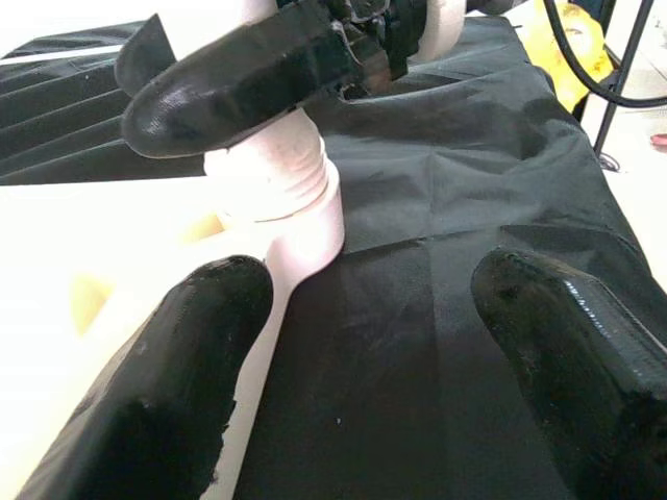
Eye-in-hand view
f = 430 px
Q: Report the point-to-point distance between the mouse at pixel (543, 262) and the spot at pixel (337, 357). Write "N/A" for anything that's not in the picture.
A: N/A
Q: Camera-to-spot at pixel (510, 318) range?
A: Around 86 mm.
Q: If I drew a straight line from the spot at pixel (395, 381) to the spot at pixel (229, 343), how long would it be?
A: Around 129 mm.
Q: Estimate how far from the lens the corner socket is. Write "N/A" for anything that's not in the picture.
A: Around 202 mm.
